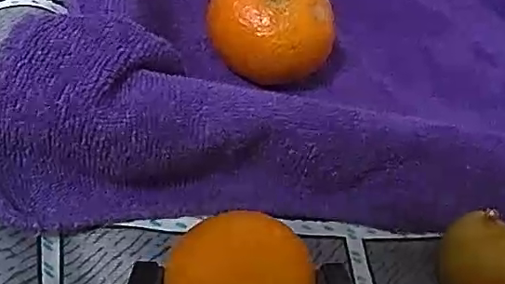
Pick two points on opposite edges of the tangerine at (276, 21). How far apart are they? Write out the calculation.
True size ≈ 4.1 cm
Endpoints: (209, 33), (333, 12)
Size in the image = √((333 − 209)² + (33 − 12)²) = 126 px
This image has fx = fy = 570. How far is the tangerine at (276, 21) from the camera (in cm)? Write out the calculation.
Distance = focal length × true size ÷ size in the image = 570 × 4.1 ÷ 126 = 18.5 cm
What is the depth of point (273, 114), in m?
0.135
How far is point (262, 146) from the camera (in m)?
0.139
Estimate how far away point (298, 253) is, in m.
0.111
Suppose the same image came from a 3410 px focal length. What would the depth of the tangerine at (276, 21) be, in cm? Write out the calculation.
Distance = focal length × true size ÷ size in the image = 3410 × 4.1 ÷ 126 = 111.0 cm
